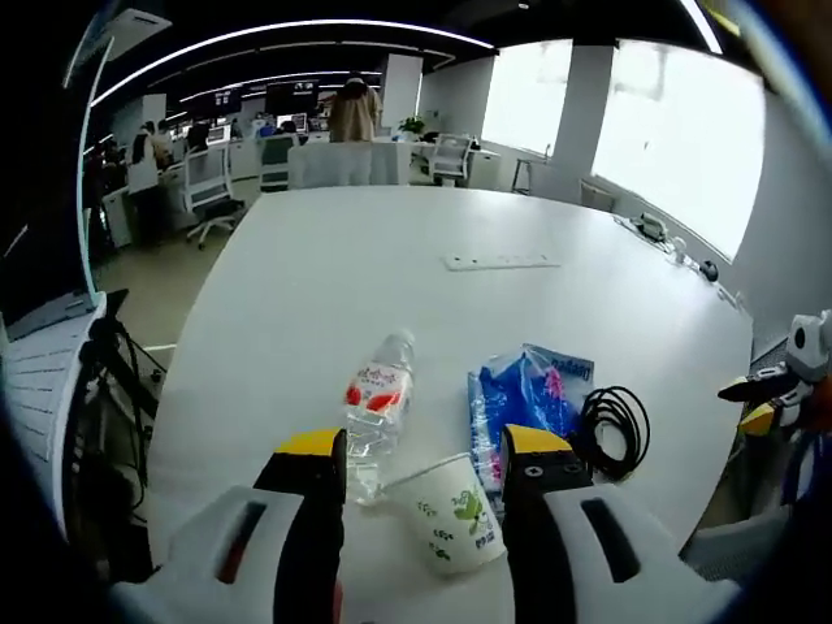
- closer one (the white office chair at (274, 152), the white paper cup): the white paper cup
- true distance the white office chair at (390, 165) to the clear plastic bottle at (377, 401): 988 millimeters
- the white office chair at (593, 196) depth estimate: 1963 millimeters
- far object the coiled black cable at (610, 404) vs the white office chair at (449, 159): the white office chair
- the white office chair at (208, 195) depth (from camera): 1828 millimeters
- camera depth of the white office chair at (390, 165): 957 millimeters
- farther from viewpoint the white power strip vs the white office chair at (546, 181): the white office chair
